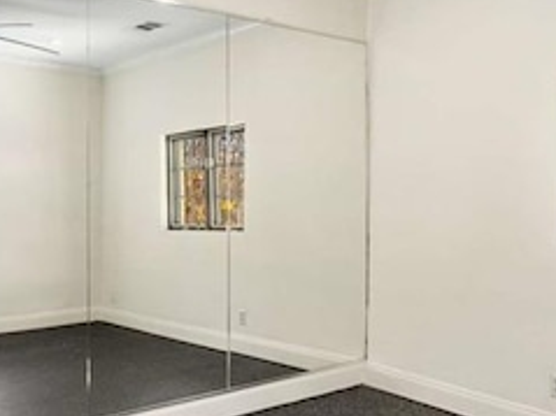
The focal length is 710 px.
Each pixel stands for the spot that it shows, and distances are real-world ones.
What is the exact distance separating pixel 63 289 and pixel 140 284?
49 centimetres

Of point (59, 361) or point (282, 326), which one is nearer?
point (59, 361)

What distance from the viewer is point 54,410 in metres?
3.67

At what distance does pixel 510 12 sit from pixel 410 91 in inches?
32.2

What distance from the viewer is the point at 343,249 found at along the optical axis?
4904 mm

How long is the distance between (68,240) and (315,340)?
1.82m

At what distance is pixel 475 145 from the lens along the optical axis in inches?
167

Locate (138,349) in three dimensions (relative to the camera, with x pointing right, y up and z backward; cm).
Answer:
(-81, -83, -413)

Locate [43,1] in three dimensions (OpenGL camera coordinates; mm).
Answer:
(-1166, 1021, -3617)

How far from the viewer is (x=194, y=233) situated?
4484 millimetres

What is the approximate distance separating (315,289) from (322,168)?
822 millimetres

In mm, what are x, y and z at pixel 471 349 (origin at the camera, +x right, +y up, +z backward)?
(1164, -861, -4244)

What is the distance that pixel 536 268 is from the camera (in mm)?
3903

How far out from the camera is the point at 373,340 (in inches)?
194

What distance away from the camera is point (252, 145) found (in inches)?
182

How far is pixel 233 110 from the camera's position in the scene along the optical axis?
4.55 meters

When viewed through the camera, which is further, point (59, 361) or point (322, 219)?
point (322, 219)

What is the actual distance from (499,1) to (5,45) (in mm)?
2707

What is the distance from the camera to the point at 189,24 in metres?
4.18

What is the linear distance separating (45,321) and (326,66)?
2.44m

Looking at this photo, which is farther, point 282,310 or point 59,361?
point 282,310
